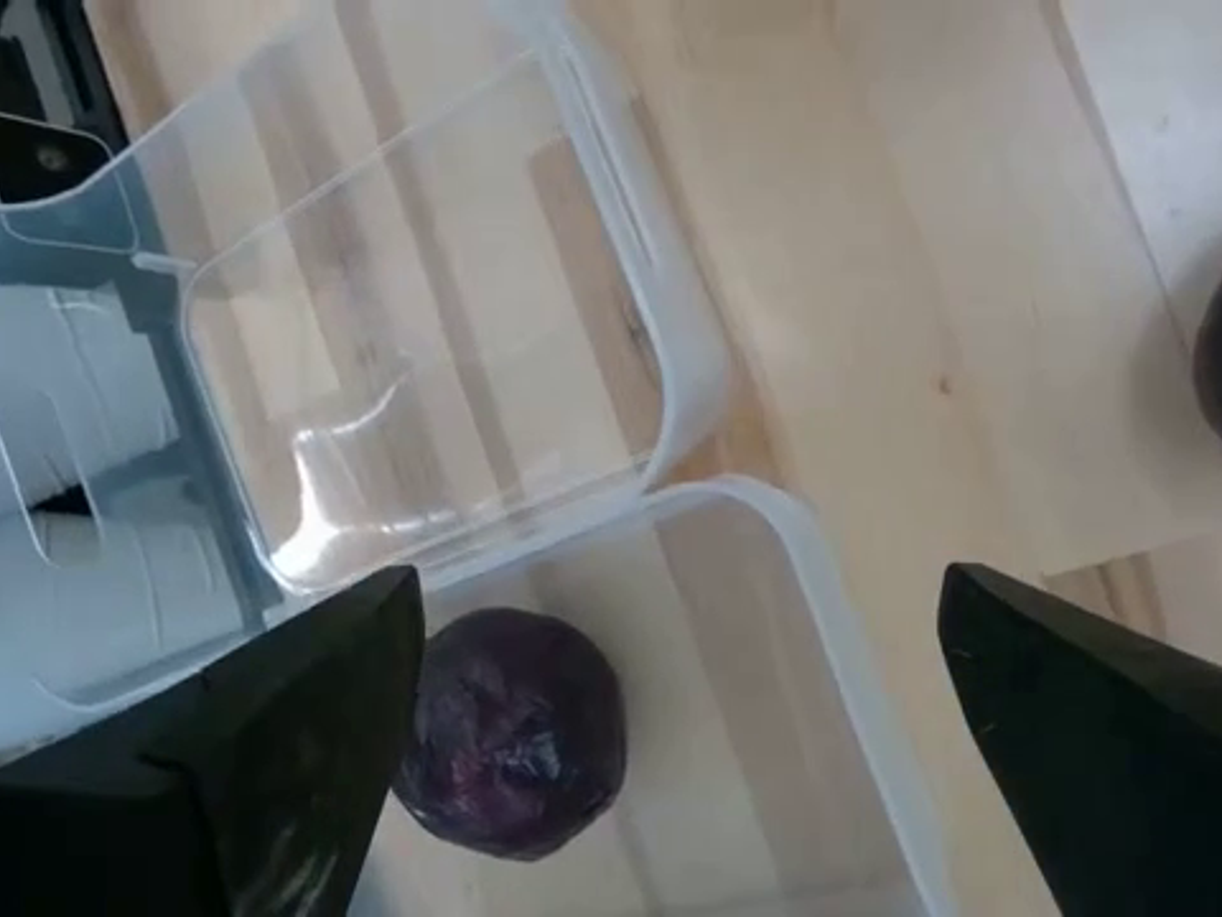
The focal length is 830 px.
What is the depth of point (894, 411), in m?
0.207
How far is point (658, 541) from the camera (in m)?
0.234
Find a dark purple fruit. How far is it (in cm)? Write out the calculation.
Pixel: (507, 780)
Endpoints: (491, 852), (548, 617)
Apparent span = √((548 - 491)² + (852 - 617)²) = 242 px
Physical span ≈ 6.0 cm
Depth = focal length · physical span / apparent span = 830 · 6.0 / 242 = 20.6 cm
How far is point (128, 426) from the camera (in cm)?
26.7
